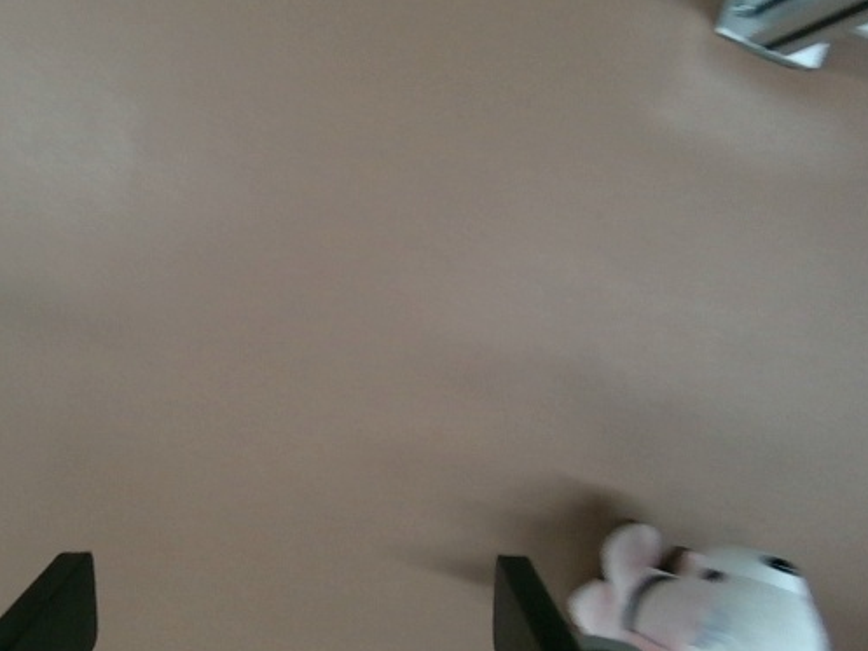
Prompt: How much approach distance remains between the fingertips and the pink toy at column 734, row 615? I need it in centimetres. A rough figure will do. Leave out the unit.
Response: 22

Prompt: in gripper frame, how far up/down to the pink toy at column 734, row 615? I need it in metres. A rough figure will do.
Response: down: 0.12

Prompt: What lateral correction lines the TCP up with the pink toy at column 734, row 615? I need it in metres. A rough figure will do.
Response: right: 0.24

